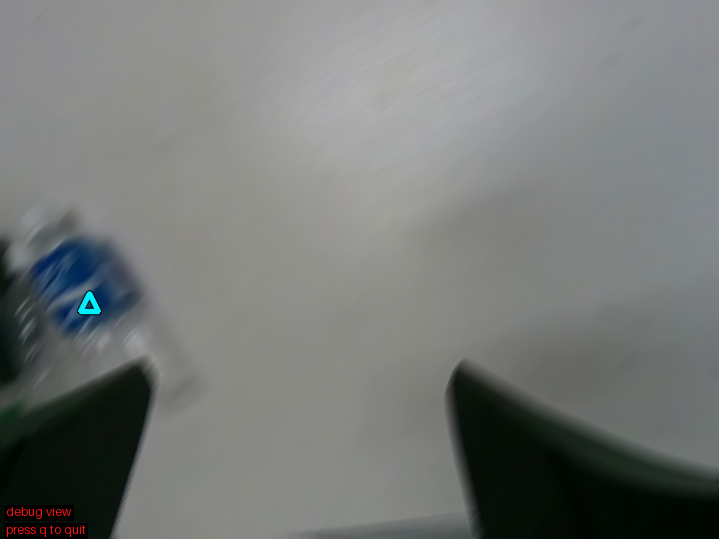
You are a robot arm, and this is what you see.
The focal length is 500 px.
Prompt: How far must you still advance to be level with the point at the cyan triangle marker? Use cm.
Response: 19.8 centimetres

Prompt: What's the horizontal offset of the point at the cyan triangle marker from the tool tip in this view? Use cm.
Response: 19.4 centimetres to the left

